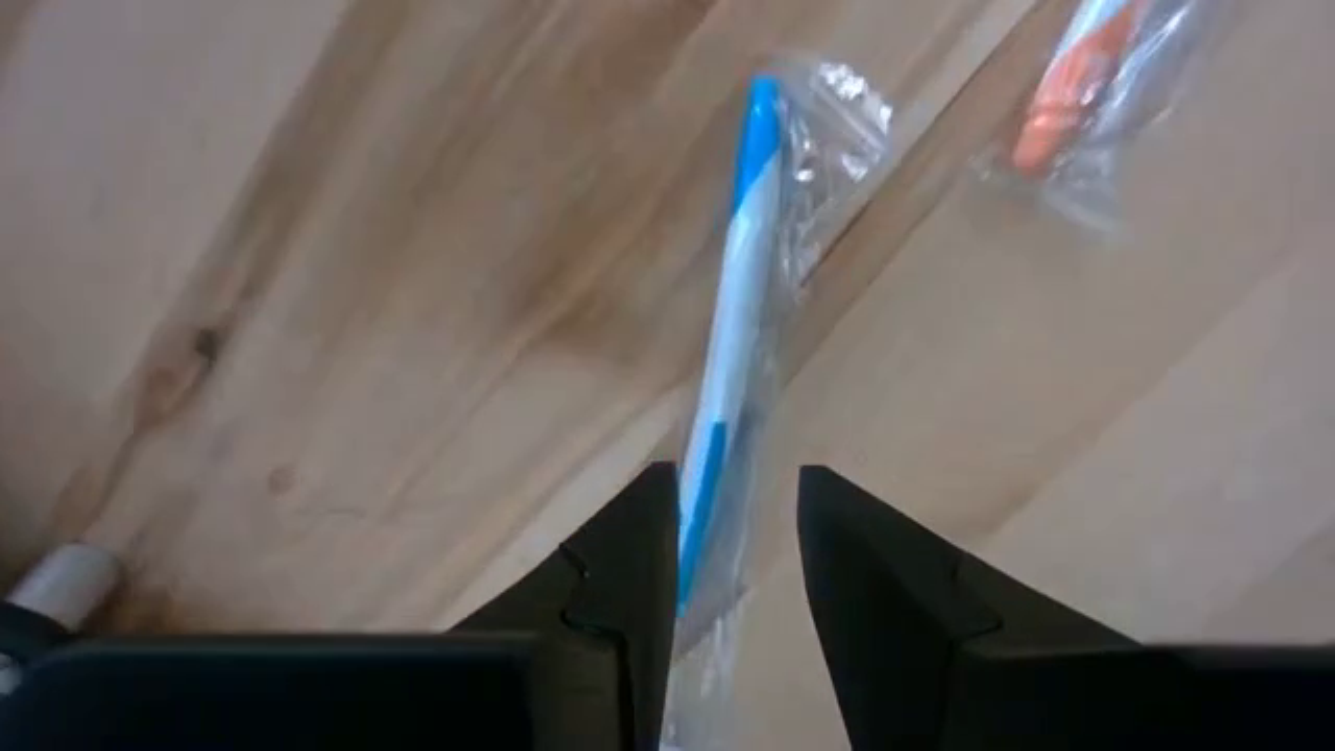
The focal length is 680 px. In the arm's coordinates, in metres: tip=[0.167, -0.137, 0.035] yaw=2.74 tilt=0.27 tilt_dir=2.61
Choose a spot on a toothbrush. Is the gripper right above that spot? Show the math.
Toothbrush: pixel (724, 397)
Where the gripper would land: (670, 402)
Offset right in the image ≈ 0.009 m
Offset up in the image ≈ 0.005 m
Image right, in the arm's axes = (cos(yaw), sin(yaw)) = (cos(2.74), sin(2.74)) = (-0.920, 0.391)
Image up, in the arm's axes = (-sin(yaw), cos(yaw)) = (-0.391, -0.920)
Move = offset right × image right + offset up × image up = 0.009 × (-0.920, 0.391) + 0.005 × (-0.391, -0.920) = (-0.010, -0.001) m
New position = tip + move = (0.167, -0.137) + (-0.010, -0.001) = (0.157, -0.138) m
Length of the move = √((-0.010)² + (-0.001)²) = 0.010 m
Lined up (within 0.02 m)? 0.010 < 0.02, so yes
